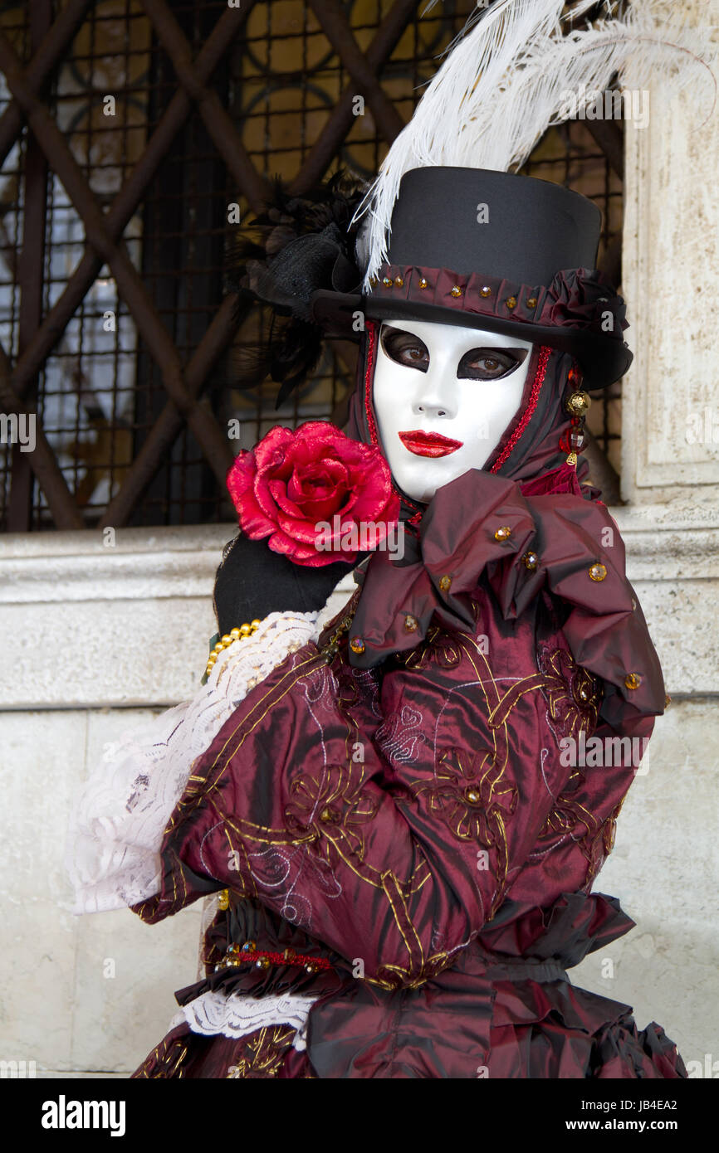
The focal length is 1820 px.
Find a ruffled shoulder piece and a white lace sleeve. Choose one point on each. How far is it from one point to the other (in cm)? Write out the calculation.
Ruffled shoulder piece: pixel (516, 579), depth ≈ 166.0 cm
White lace sleeve: pixel (163, 771), depth ≈ 165.7 cm
Difference in the image plane ≈ 36.6 cm
Depth difference = 166.0 - 165.7 = 0.3 cm
Straight-line distance = √(difference in the image plane² + depth difference²) = √(36.6² + 0.3²) = 36.6 cm
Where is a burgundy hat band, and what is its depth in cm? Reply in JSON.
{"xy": [508, 296], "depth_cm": 178.6}
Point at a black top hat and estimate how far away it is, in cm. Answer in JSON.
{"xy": [491, 265], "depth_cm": 181.7}
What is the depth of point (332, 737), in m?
1.603
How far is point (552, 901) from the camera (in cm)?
172.0
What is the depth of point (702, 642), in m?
2.421
